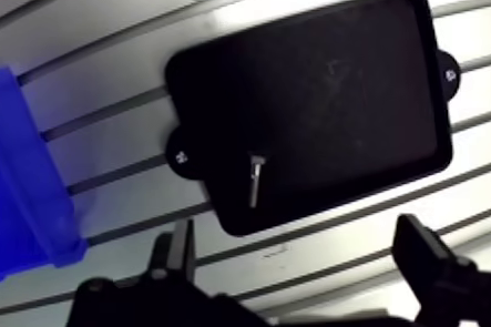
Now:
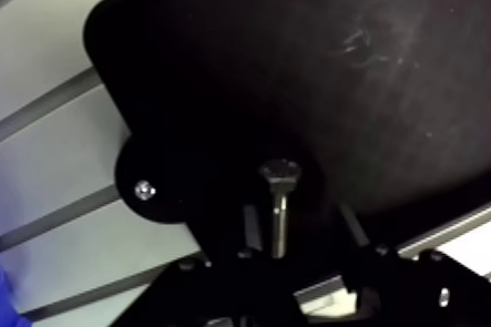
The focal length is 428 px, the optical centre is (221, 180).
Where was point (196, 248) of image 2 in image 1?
[207, 198]
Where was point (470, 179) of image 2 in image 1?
[374, 173]
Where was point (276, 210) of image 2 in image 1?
[252, 175]
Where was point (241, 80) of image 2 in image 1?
[241, 102]
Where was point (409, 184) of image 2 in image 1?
[334, 172]
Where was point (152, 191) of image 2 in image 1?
[185, 158]
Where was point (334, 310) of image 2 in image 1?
[286, 256]
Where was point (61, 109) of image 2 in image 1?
[139, 107]
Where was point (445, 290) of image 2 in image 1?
on the gripper
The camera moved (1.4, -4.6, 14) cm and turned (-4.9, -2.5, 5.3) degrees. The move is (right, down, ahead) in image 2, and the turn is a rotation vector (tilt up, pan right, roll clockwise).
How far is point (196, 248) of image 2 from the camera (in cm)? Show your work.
In image 1: (207, 198)
Lens distortion: small
With the camera's turn undone = (207, 198) rotated by (4.9, 2.5, -5.3) degrees = (226, 162)
Parallax in y = 162 - 248 = -86 px
Pixels from centre = 162 - 180 = -18 px
Depth = (focal length · move down - pixels from centre · move ahead) / parallax = (428 · (-4.6) - (-18) · 14) / (-86) = (-1968.8 - (-252)) / (-86) = -1716.8 / (-86) = 20.0 cm
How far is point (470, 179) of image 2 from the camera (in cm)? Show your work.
In image 1: (374, 173)
Lens distortion: too large to triangulate
Depth ≈ 18.5 cm
